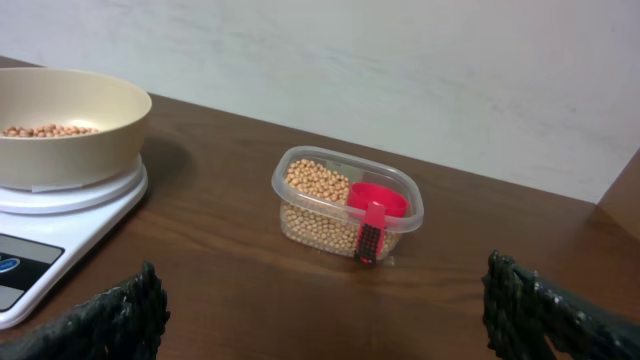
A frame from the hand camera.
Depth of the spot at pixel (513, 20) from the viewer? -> about 50 cm
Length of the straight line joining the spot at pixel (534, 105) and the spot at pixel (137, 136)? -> about 60 cm
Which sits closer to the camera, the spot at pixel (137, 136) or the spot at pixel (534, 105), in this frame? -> the spot at pixel (137, 136)
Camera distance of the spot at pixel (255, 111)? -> about 61 cm
